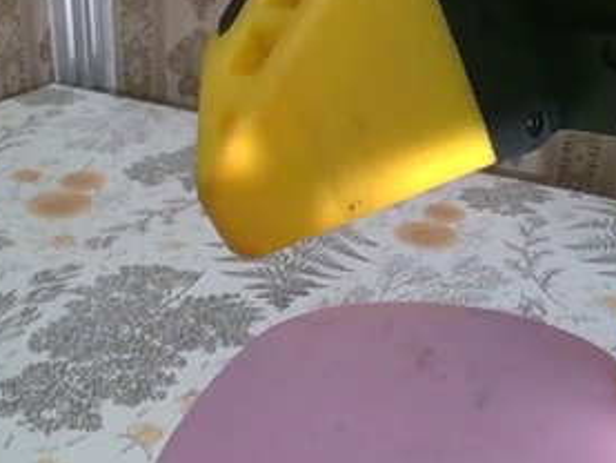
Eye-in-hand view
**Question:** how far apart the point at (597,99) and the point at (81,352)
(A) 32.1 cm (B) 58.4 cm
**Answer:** (A)

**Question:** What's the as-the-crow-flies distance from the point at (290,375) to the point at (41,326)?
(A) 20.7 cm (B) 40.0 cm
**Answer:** (B)

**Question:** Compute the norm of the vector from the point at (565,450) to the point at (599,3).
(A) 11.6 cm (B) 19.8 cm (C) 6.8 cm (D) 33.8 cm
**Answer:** (A)

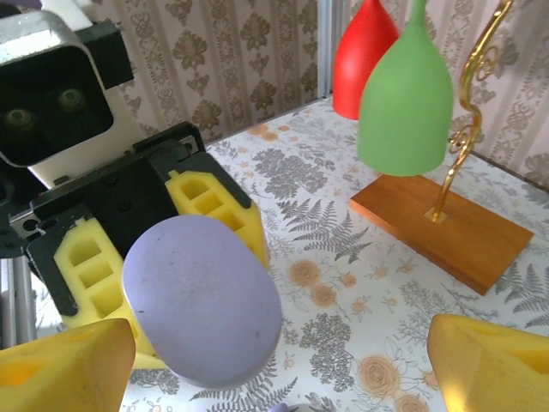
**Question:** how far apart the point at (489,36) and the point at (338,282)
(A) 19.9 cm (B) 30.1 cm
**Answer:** (B)

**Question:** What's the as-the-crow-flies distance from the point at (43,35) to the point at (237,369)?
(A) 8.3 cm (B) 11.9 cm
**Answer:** (B)

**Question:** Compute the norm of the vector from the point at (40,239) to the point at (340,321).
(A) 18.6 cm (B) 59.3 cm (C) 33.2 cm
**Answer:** (C)

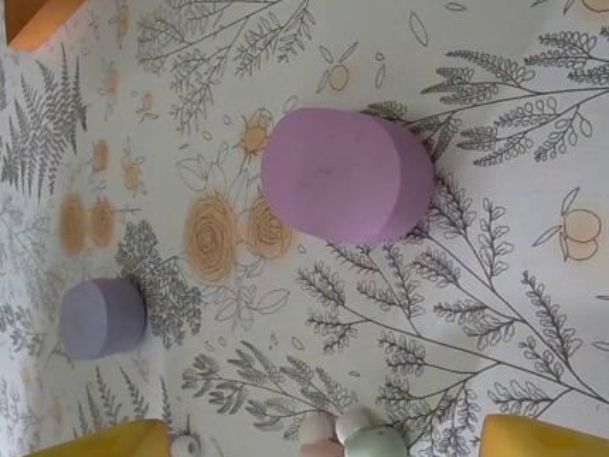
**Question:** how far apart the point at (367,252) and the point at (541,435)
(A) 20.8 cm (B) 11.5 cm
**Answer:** (B)

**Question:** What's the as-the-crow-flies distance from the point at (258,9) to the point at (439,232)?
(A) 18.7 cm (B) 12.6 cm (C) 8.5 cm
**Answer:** (B)

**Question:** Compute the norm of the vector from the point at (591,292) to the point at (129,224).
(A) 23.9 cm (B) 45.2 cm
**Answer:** (A)

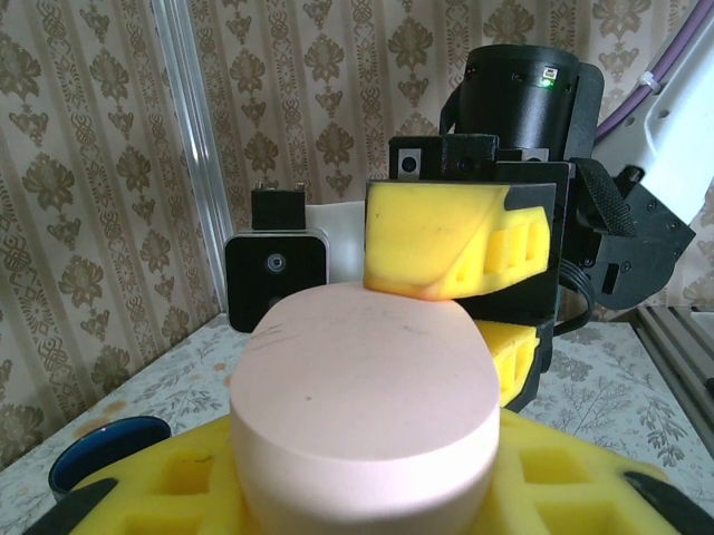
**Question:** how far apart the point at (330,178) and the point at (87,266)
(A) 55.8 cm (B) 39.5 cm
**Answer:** (B)

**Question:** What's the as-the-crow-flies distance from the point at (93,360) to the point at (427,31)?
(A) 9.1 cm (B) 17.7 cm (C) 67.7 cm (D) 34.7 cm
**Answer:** (C)

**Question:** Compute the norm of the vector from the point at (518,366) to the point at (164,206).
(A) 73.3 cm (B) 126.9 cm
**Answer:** (A)

